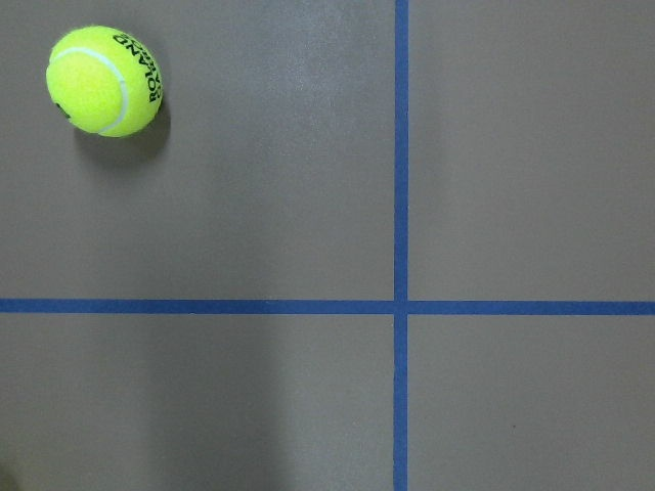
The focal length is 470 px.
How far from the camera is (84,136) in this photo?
0.34 metres

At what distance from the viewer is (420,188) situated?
346 mm

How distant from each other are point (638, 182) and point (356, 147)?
21.2cm

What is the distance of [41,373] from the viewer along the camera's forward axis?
0.33 m

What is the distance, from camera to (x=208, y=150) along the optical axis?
0.34 m

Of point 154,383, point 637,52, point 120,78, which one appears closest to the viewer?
point 120,78

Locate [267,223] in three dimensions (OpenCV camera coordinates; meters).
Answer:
(-0.044, -0.015, 0.342)

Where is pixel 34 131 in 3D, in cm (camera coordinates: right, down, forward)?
(-21.2, -8.1, 34.0)

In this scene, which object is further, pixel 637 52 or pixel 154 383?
pixel 637 52

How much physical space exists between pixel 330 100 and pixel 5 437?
1.089 ft

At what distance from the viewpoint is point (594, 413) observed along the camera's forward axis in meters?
0.34

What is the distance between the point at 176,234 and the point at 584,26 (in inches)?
13.51

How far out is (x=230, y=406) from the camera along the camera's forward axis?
0.34m

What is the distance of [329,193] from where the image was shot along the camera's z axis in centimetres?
34.4

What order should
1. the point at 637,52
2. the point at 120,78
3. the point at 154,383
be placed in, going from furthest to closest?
1. the point at 637,52
2. the point at 154,383
3. the point at 120,78

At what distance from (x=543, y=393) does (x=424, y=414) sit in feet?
0.29

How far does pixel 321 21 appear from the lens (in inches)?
13.77

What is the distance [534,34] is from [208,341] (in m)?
0.33

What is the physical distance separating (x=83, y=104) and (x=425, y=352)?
0.28 m

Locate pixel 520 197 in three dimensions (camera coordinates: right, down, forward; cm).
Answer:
(14.2, -3.4, 34.8)

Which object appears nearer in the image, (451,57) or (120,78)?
(120,78)

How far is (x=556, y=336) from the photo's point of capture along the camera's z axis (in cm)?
34.3
